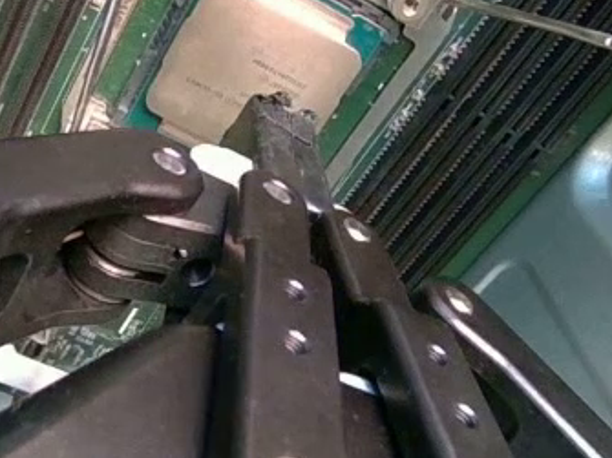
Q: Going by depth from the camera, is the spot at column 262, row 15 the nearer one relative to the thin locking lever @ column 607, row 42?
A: no
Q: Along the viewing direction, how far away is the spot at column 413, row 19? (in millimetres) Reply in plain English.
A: In this image, the depth of the spot at column 413, row 19 is roughly 173 millimetres.
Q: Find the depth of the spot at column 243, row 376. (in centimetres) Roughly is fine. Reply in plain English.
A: The distance between the lens and the spot at column 243, row 376 is 8 centimetres.
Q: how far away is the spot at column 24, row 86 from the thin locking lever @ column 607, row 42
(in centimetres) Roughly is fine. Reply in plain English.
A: Measured point to point, the thin locking lever @ column 607, row 42 and the spot at column 24, row 86 are 13 centimetres apart.
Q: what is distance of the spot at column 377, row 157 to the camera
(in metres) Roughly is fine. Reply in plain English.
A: From the viewpoint of this photo, the spot at column 377, row 157 is 0.20 metres away.
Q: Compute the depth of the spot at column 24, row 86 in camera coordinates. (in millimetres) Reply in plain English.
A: The spot at column 24, row 86 lies at roughly 174 millimetres from the camera.
